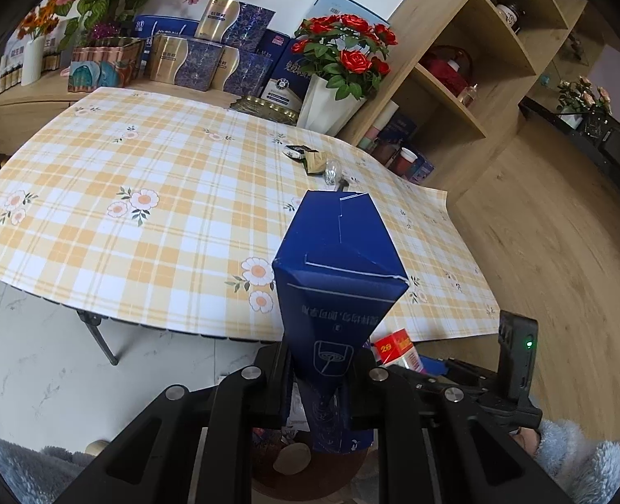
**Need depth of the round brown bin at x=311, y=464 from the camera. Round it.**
38 centimetres

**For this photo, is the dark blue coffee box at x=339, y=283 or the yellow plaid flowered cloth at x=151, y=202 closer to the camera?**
The dark blue coffee box

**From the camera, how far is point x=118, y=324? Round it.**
54 centimetres

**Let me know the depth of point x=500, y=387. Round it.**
16 centimetres

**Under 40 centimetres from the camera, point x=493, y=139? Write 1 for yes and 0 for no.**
0

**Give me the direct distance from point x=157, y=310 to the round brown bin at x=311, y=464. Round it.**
44 centimetres

